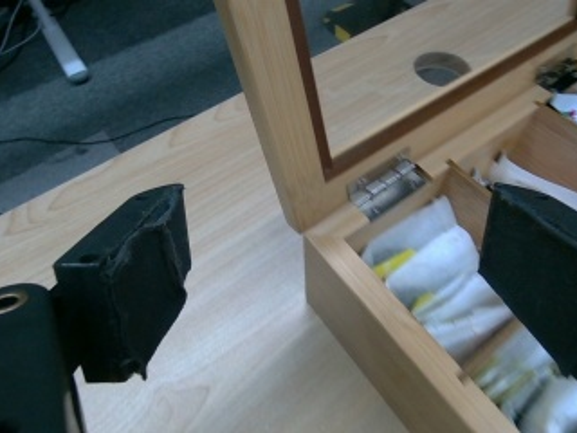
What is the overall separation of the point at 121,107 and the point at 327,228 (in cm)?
135.1

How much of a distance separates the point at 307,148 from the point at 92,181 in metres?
0.201

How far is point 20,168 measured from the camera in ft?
3.941

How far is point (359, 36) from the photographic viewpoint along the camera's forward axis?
37.1 cm

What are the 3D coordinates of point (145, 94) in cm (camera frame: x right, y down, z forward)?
(-48.9, -41.7, 136.4)

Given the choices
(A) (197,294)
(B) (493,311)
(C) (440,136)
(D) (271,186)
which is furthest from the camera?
(D) (271,186)

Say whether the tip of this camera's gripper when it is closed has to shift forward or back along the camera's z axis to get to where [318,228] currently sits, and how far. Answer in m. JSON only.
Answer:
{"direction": "forward", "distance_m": 0.056}

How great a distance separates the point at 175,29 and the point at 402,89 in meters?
1.505

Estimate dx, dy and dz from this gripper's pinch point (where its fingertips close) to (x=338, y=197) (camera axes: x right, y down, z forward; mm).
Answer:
(6, -10, 59)

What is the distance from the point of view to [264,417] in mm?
195

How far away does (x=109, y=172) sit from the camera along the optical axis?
0.952 ft

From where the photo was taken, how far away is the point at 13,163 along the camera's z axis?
1215 millimetres

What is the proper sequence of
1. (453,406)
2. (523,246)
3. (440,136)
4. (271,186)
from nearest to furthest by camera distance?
(523,246) → (453,406) → (440,136) → (271,186)

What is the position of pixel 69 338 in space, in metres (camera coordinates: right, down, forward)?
(-0.036, 0.020, 0.065)

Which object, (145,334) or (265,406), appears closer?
(145,334)

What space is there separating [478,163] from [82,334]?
0.198 metres

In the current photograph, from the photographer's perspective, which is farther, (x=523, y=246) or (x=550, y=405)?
(x=550, y=405)

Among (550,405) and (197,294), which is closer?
(550,405)

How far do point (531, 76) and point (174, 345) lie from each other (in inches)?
9.68

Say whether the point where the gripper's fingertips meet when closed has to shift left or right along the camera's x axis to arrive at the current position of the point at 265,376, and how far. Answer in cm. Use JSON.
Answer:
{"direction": "left", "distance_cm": 2.7}

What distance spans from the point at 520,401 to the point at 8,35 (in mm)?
1995

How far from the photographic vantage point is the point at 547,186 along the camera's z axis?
0.197 metres

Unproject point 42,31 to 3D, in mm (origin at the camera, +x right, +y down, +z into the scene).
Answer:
(-949, -715, 1552)

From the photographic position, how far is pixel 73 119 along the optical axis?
131.0 centimetres

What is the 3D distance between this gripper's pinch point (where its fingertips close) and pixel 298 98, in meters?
0.052

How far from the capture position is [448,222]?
7.53 inches

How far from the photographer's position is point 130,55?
4.904 feet
